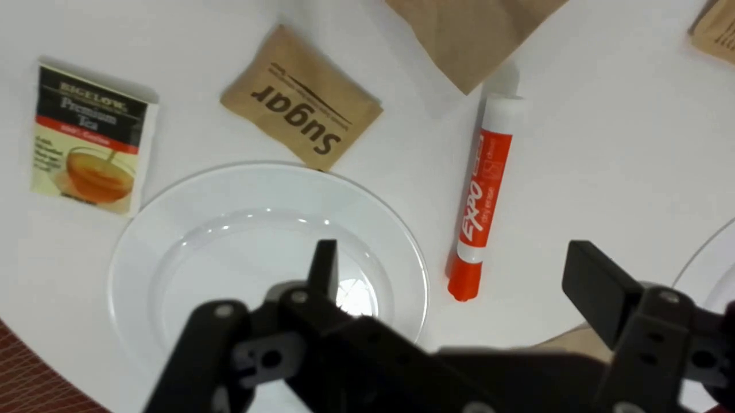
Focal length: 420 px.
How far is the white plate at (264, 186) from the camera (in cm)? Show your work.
Actual size ≈ 17.4 cm
Opposite edges: (108, 303), (409, 231)
Size in pixels = √((409 − 108)² + (303 − 231)²) = 309 px
Distance from the camera = focal length × actual size ÷ size in pixels = 420 × 17.4 ÷ 309 = 23.7 cm
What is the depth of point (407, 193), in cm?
23.0
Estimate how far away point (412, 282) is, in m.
0.254
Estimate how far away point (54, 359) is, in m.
0.249
